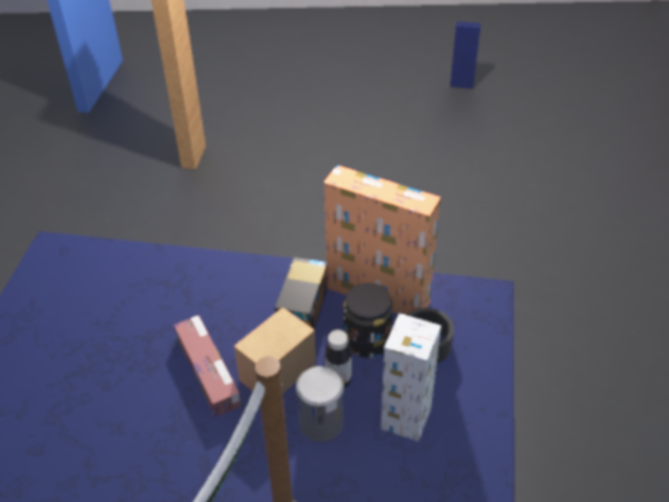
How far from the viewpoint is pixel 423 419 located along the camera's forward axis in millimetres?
1324

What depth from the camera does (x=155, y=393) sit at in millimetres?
1416

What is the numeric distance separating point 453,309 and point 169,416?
54.4 cm

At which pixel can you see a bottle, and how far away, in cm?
(339, 356), 135.3 cm

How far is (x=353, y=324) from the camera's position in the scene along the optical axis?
55.14 inches

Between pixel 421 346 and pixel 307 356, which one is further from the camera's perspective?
pixel 307 356

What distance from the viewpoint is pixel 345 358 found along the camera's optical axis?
1.359 m

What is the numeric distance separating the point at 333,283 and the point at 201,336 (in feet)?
0.884

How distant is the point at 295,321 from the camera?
4.584 ft

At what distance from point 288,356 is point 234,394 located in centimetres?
10.7

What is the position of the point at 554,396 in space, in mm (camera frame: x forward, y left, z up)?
(2513, -677, -449)

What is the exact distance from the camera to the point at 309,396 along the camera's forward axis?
4.179ft

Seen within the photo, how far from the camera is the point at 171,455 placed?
1332 mm

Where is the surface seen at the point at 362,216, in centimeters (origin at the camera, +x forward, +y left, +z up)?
(139.9, -4.8, 5.8)

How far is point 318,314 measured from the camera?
4.988 ft

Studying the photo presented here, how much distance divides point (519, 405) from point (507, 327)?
1.072 metres

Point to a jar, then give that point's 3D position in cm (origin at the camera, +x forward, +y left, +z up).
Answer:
[367, 320], at (138.4, -5.5, -11.7)

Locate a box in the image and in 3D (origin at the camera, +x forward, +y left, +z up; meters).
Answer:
(277, 343), at (1.366, 0.094, -0.153)
